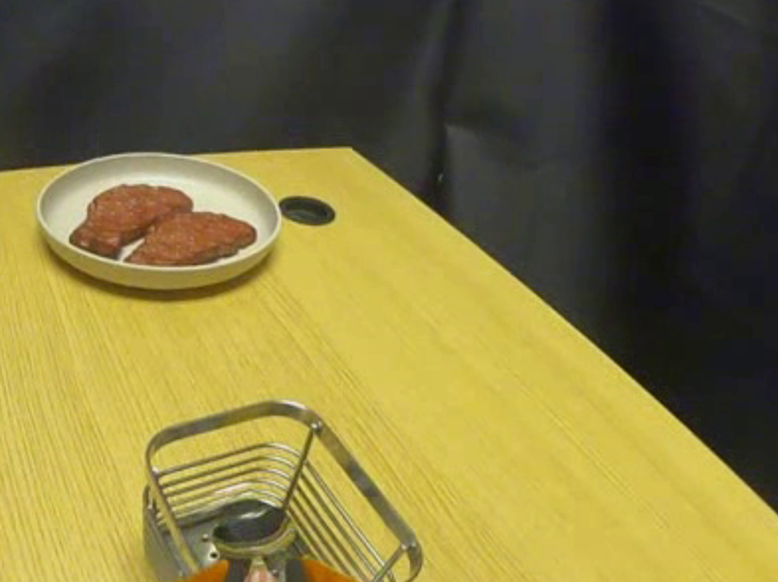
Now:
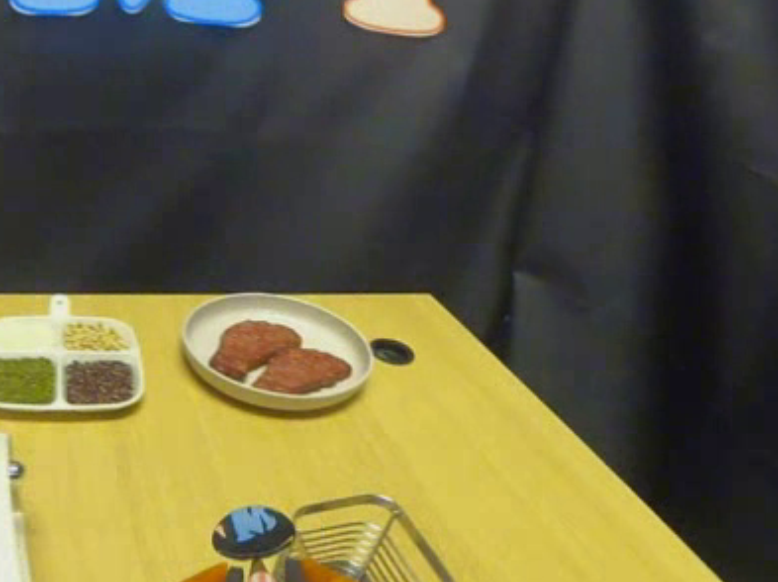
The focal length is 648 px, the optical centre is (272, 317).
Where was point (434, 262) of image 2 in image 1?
[353, 114]
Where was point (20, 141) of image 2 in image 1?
out of view
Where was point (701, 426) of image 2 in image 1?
[676, 297]
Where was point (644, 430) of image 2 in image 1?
[610, 292]
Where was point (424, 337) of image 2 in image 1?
[346, 193]
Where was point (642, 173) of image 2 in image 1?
[585, 16]
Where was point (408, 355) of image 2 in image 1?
[327, 214]
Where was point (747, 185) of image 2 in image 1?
[709, 27]
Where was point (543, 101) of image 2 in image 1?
out of view
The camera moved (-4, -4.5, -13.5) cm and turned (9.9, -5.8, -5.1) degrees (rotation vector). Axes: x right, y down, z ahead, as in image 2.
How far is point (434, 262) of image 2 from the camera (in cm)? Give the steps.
Match in image 1: (353, 114)
Lens distortion: too large to triangulate
Depth ≈ 108.8 cm
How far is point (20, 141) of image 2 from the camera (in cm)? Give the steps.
Match in image 1: out of view, so can't triangulate
Depth ≈ 75.7 cm
